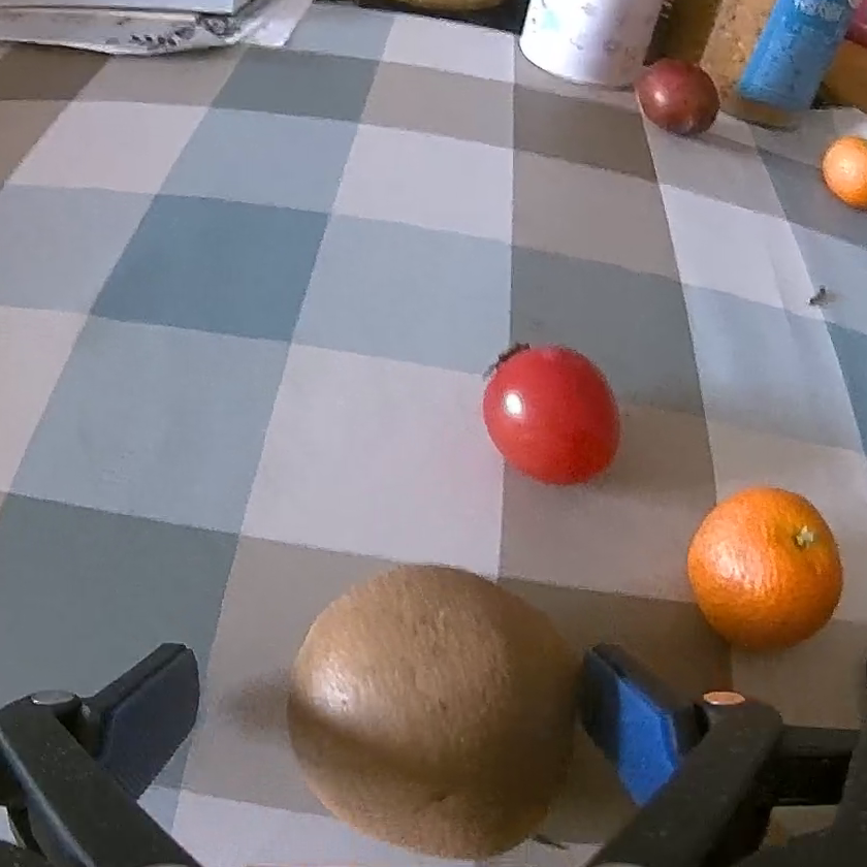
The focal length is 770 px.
**Shifting my gaze from the orange seen at <764, 567> to the brown kiwi in this shot, do my eyes move left or right?**
left

**Suppose the brown kiwi and the red tomato seen at <552, 415> were shifted, keeping their distances from the camera, so it looked straight through both. Which would be at the back, the brown kiwi or the red tomato seen at <552, 415>?**
the red tomato

**Suppose someone insists the brown kiwi is not closer to the camera than the red tomato seen at <552, 415>. Are they right or wrong?**
wrong

**Which of the brown kiwi or the orange seen at <764, 567> does not have the other one to its right, from the camera's view?**
the orange

